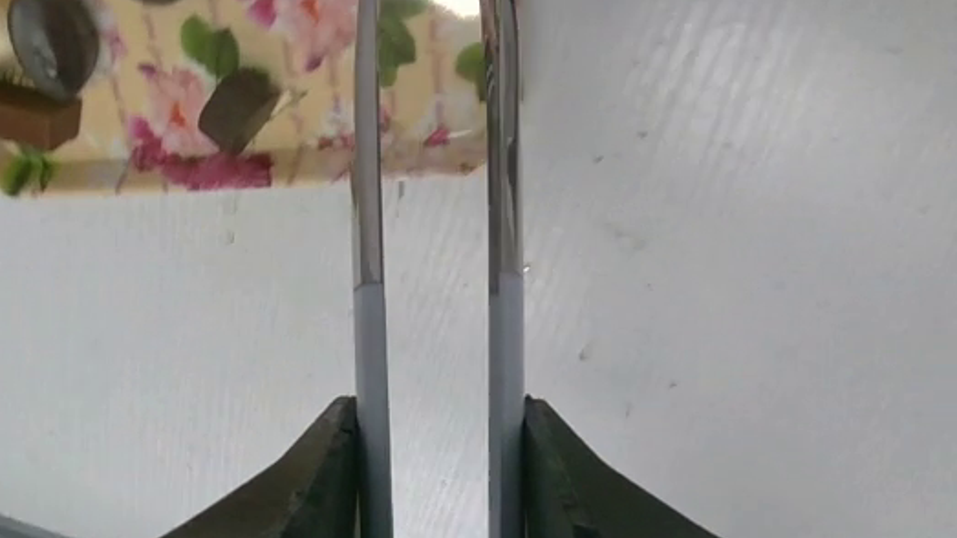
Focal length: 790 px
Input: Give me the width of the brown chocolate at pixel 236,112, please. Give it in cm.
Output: I'd estimate 1.9cm.
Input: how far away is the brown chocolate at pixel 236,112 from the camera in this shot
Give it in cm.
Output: Somewhere near 26.2cm.
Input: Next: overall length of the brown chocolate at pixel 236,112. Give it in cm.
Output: About 2.9cm.
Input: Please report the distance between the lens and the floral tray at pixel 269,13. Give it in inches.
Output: That's 10.4in.
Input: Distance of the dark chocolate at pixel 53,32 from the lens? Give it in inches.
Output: Its depth is about 10.2in.
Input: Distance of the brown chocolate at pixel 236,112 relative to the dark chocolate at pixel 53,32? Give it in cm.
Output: My estimate is 6.6cm.
